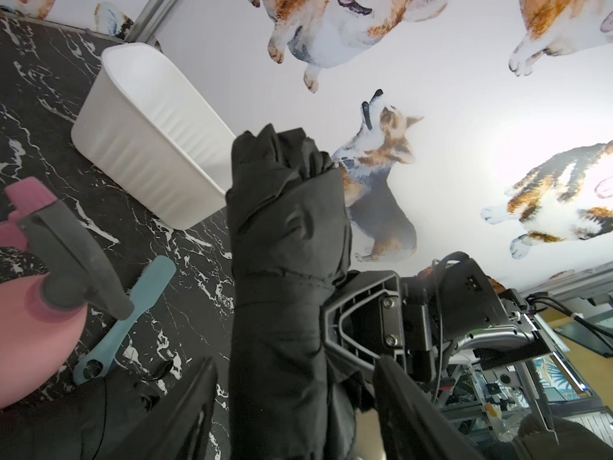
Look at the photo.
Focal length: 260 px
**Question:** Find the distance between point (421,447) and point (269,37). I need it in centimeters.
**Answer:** 68.0 cm

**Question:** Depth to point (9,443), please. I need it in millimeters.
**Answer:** 178 mm

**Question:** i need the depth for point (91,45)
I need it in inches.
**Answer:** 17.8 in

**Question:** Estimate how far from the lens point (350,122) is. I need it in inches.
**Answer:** 23.9 in

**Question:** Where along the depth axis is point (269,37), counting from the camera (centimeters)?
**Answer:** 56.1 cm

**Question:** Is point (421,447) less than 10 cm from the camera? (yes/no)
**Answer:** yes

